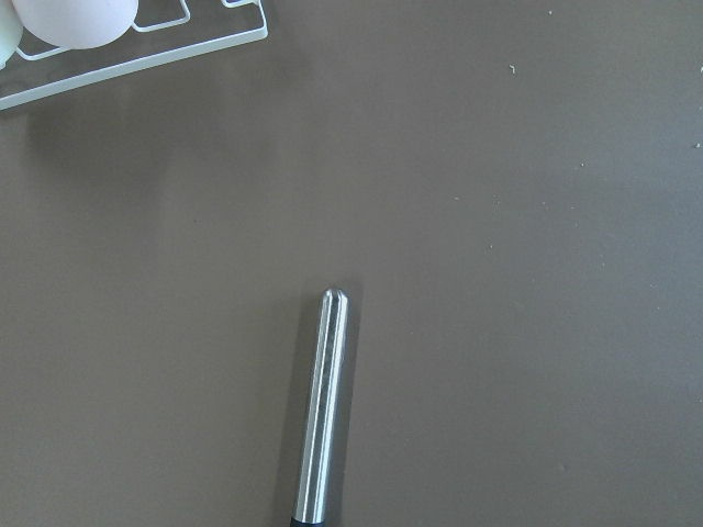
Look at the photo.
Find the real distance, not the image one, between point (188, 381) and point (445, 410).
20.5 cm
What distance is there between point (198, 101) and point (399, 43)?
17.4 cm
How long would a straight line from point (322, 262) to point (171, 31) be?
22.2 cm
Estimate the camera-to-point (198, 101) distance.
41.4 cm
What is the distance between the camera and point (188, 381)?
39.8 cm
